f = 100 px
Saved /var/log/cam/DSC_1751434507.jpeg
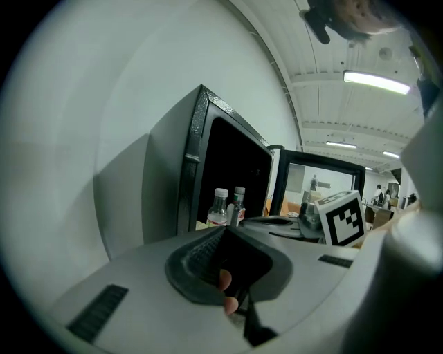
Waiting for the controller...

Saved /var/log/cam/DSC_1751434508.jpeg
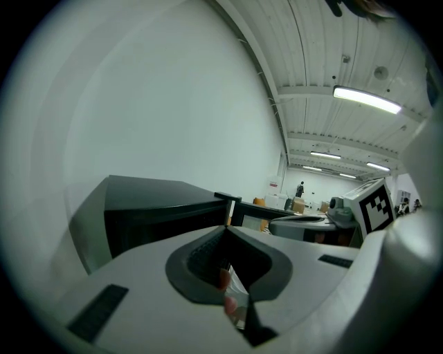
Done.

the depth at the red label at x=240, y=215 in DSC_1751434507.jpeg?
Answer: 15.0 inches
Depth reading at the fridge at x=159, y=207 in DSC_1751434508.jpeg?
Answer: 6.9 inches
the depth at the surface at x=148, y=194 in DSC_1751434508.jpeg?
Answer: 8.9 inches
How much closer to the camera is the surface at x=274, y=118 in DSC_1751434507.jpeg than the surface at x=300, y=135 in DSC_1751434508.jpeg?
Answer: 59.8 inches
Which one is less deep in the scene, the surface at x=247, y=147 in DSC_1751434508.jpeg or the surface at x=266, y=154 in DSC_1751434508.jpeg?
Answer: the surface at x=247, y=147 in DSC_1751434508.jpeg
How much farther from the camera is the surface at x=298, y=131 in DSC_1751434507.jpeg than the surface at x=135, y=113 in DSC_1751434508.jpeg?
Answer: 110.3 inches
